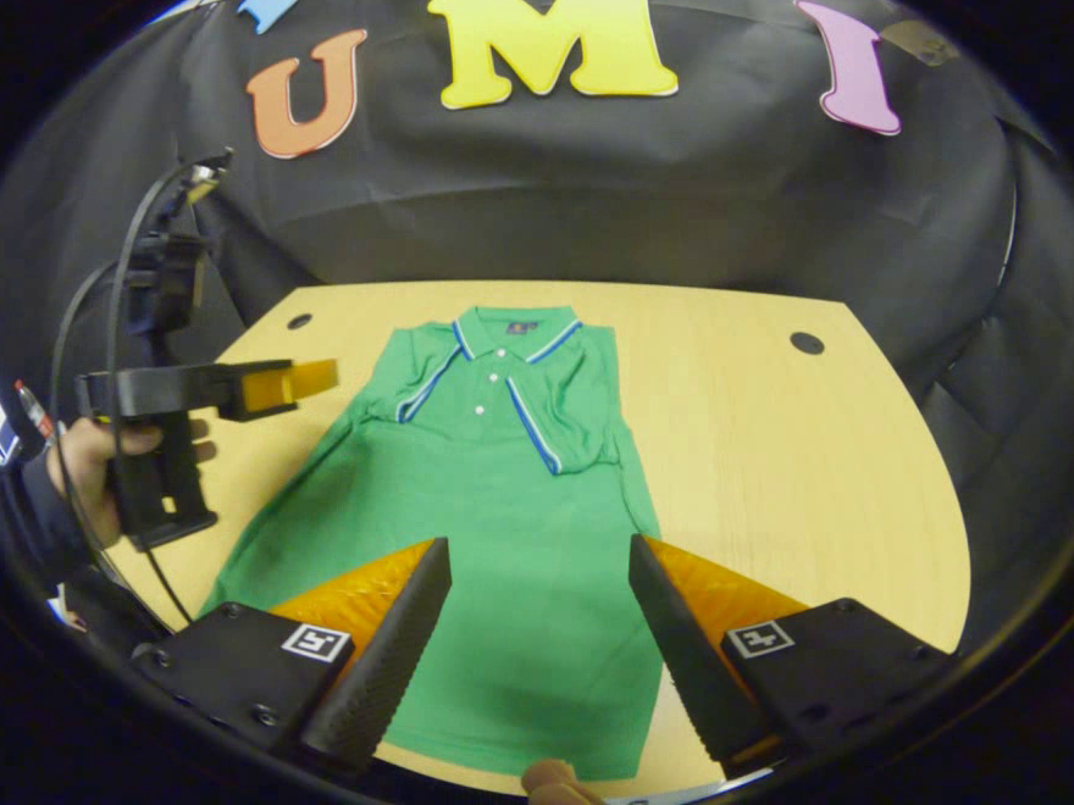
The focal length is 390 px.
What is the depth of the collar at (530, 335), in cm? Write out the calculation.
True size ≈ 15.7 cm
Edge pixels: (457, 335), (570, 335)
Apparent size = 570 - 457 = 113 px
Distance from the camera = focal length × true size / apparent size = 390 × 15.7 / 113 = 54.2 cm
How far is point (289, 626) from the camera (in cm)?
6.3
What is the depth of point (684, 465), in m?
0.34
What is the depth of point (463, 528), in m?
0.31
